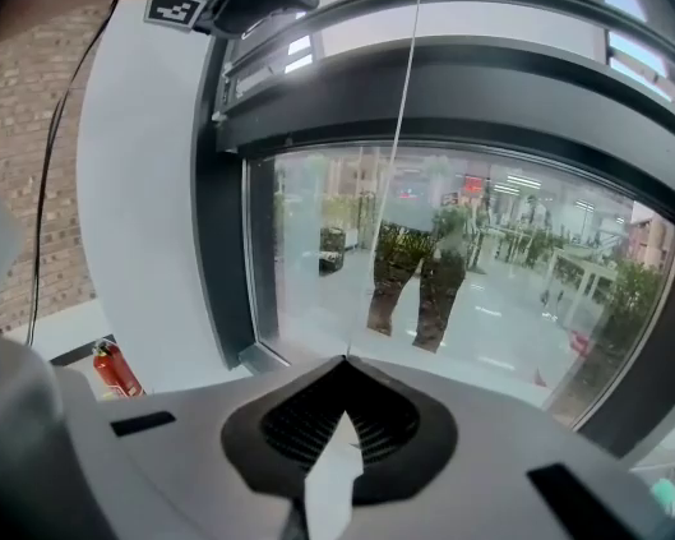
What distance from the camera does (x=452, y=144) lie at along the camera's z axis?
18.7cm

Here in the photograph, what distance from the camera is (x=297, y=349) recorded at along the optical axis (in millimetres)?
524

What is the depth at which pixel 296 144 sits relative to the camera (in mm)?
294

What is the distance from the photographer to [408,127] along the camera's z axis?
177mm

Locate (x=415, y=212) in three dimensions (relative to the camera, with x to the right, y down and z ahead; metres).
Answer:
(0.118, -0.087, 0.272)

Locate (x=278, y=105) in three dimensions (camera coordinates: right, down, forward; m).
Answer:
(-0.094, -0.252, 0.235)

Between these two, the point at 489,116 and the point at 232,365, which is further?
the point at 232,365

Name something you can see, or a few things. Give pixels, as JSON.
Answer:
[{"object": "red fire extinguisher", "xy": [115, 372]}, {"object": "thin pull cord", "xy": [405, 93]}]

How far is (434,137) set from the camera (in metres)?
0.182

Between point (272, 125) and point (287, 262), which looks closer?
point (272, 125)

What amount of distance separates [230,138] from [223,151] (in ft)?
0.178

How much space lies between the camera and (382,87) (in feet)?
0.517

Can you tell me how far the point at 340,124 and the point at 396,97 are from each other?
0.075 meters

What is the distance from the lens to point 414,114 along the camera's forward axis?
0.154m

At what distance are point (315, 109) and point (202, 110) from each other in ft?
1.015

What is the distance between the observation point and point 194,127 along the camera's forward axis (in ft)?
1.017

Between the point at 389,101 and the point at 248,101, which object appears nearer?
the point at 389,101

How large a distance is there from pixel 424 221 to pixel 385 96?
0.177m
